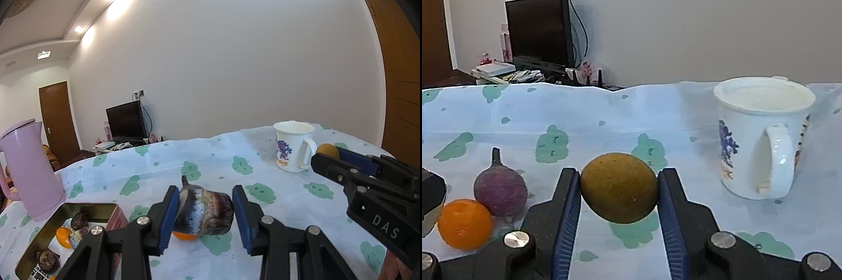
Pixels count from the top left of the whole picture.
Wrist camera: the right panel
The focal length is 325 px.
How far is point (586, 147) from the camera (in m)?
0.394
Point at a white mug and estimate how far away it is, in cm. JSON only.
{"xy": [762, 136], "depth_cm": 24.7}
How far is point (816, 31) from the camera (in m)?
0.982
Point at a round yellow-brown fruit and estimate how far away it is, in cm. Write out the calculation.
Pixel: (619, 194)
Endpoints: (619, 152), (619, 223)
Size in the image = 223 - 152 = 71 px
Actual size: about 2.6 cm
Depth = focal length * actual size / size in the image = 325 * 2.6 / 71 = 11.9 cm
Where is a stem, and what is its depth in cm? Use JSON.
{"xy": [496, 157], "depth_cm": 28.5}
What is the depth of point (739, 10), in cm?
118.8
